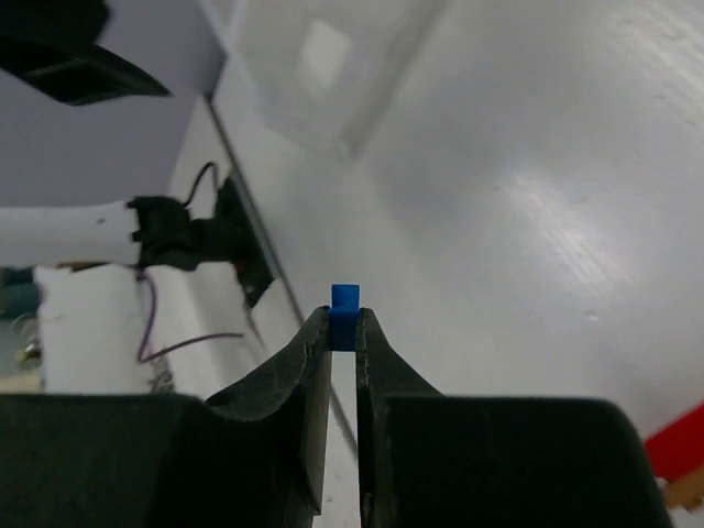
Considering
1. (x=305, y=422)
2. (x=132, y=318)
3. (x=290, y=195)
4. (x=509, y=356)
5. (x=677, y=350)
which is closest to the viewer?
(x=305, y=422)

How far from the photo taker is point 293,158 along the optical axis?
1.725 ft

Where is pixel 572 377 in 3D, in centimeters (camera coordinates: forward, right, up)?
(27.4, 13.5, -7.4)

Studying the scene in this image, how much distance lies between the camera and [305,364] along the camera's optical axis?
0.306ft

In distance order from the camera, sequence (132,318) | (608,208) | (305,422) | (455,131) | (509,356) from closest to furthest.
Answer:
(305,422)
(608,208)
(509,356)
(455,131)
(132,318)

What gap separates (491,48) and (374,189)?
0.157 meters

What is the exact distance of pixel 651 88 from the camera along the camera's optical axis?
23.6 cm

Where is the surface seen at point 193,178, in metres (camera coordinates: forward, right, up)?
(0.775, -0.301, 0.149)

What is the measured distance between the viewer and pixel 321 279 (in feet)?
1.594

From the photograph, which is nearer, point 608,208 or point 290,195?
point 608,208

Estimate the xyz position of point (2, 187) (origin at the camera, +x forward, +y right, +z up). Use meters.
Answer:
(0.730, -0.611, 0.127)

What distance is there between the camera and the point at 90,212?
491 mm

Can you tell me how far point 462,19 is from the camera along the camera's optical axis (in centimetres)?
33.1

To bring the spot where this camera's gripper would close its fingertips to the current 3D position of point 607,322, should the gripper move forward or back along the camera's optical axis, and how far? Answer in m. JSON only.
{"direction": "forward", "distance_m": 0.108}

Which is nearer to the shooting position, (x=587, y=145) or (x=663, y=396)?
(x=663, y=396)

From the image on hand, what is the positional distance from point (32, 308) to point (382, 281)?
2600mm

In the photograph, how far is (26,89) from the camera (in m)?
0.627

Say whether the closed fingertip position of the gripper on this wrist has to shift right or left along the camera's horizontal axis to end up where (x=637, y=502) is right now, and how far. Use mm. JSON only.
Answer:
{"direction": "right", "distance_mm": 25}

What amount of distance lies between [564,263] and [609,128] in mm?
85

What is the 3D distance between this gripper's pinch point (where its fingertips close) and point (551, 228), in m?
0.191

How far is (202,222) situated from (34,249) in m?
0.186

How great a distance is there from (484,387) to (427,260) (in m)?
0.111

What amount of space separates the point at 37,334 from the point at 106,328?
33.0 cm

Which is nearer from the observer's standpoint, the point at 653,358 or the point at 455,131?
the point at 653,358

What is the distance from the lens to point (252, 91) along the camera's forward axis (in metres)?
0.441

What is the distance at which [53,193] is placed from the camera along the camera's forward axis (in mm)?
778

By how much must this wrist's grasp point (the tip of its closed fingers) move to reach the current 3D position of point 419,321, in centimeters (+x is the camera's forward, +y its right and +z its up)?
(22.5, 5.6, -3.3)
